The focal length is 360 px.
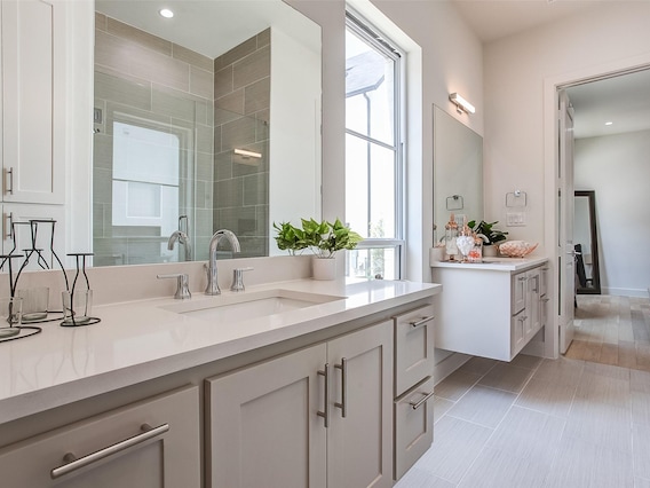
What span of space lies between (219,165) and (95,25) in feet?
1.80

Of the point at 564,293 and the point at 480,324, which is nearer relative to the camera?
the point at 480,324

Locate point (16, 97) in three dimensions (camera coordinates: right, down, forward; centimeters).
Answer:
(-78, -37, 92)

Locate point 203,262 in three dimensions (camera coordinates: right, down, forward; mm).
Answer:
(-436, 68, 1309)

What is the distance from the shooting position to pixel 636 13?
109 inches

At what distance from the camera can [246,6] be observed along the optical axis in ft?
4.94

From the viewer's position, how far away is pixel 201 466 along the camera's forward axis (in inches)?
27.3

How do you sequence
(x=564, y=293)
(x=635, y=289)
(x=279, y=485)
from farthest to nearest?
(x=635, y=289)
(x=564, y=293)
(x=279, y=485)

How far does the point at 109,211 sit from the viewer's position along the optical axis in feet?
3.64

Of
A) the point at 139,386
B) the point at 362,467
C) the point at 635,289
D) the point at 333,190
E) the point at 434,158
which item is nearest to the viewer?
the point at 139,386

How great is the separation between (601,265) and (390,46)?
19.5 ft

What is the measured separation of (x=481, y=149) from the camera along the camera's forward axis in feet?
11.3

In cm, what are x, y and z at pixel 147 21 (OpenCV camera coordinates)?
(-59, -74, 121)

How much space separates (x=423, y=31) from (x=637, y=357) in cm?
323

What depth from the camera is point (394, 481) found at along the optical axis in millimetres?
1251

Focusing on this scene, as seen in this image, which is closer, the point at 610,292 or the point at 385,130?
the point at 385,130

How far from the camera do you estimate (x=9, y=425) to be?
49cm

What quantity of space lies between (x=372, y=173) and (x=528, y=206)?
1.77 meters

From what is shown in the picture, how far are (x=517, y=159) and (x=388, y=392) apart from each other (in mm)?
2924

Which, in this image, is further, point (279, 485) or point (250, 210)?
point (250, 210)

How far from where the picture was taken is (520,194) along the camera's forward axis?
3315 millimetres

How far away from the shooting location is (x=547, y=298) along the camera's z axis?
3150 mm

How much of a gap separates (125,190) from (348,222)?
4.17 feet
